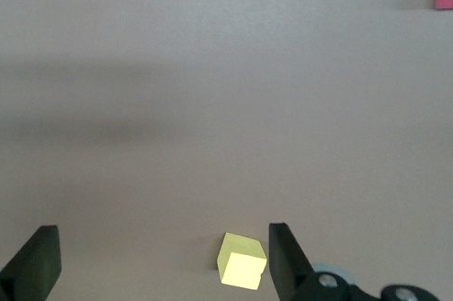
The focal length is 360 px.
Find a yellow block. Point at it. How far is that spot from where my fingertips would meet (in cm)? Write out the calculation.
Where the fingertips would meet: at (165, 229), depth ≈ 16.4 cm
Yellow block: at (243, 257), depth ≈ 57.2 cm
Forward = object depth - fingertip depth = 57.2 - 16.4 = 40.8 cm
Right of the fingertips ≈ 9.9 cm
Down from the fingertips ≈ 19.4 cm
Total distance = √(forward² + right² + down²) = √(40.8² + 9.9² + 19.4²) = 46.2 cm
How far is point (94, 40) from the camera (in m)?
0.551
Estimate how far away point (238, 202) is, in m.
0.614
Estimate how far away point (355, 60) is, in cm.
57.3
